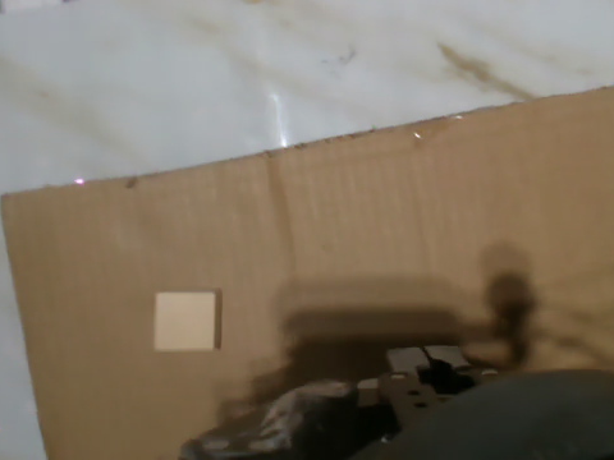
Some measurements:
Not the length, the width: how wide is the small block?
For the small block, the width is 3.4 cm.
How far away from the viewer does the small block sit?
The z-distance from the camera to the small block is 32.3 cm.
